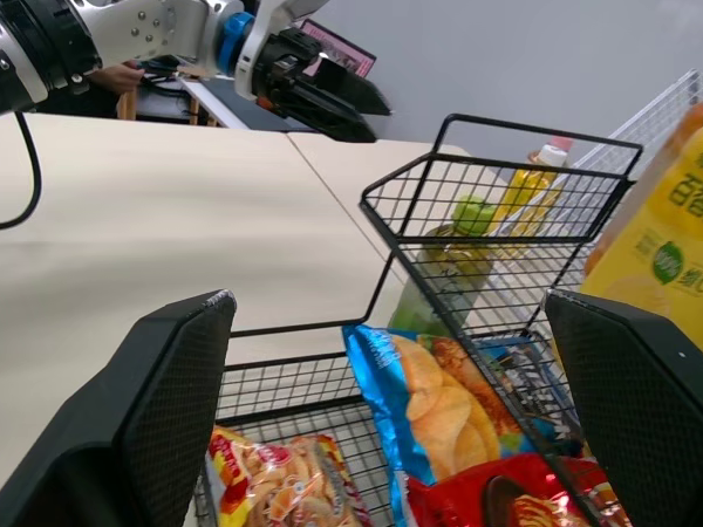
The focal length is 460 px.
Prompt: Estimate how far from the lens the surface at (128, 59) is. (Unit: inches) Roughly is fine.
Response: 12in

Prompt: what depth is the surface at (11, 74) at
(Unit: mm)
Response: 276mm

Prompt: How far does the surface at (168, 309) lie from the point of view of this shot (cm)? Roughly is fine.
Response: 8cm

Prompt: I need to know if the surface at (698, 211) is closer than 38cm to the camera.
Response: Yes

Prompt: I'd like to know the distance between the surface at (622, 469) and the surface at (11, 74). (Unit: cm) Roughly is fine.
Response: 35cm

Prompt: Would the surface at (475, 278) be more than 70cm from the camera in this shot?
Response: No

